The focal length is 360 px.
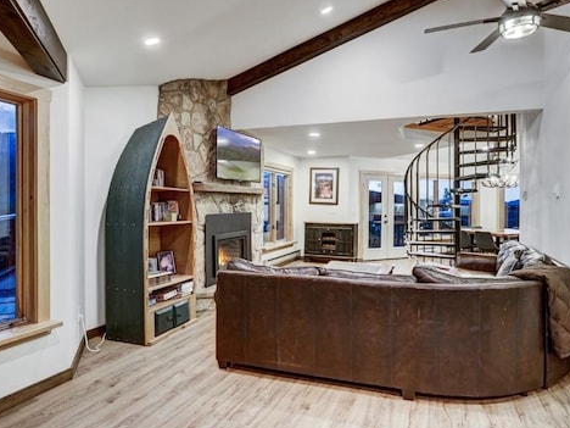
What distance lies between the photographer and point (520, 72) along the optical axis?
3.48 metres

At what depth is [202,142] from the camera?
4.47 metres

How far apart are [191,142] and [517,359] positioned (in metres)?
3.81

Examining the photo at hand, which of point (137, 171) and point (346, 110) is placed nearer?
point (137, 171)

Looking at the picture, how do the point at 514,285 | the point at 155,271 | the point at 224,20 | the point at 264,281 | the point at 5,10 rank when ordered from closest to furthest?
1. the point at 5,10
2. the point at 514,285
3. the point at 264,281
4. the point at 224,20
5. the point at 155,271

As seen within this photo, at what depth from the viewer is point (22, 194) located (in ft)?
8.94

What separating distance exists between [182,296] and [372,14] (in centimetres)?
378

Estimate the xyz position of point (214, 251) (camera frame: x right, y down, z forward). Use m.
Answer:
(-0.86, 0.47, 4.60)

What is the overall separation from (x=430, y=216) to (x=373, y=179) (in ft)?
9.98

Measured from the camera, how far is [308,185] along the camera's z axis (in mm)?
8034

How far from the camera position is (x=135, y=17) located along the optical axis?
2759 millimetres

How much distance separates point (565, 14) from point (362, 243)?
556 centimetres

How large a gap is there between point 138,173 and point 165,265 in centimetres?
109

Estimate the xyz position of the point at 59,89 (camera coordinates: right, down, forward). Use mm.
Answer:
(-1655, -920, 2782)

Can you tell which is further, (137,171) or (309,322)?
(137,171)

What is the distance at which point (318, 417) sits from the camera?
2.25 metres

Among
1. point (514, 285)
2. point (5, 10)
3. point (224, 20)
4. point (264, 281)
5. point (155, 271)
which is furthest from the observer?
point (155, 271)

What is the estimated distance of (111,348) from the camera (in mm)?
3432

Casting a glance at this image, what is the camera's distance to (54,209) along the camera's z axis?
110 inches

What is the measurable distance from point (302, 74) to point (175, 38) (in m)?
1.63

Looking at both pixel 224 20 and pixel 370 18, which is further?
pixel 370 18

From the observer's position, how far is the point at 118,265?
3.52m

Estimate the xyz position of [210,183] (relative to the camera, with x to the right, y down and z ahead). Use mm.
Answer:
(-903, -377, 4491)
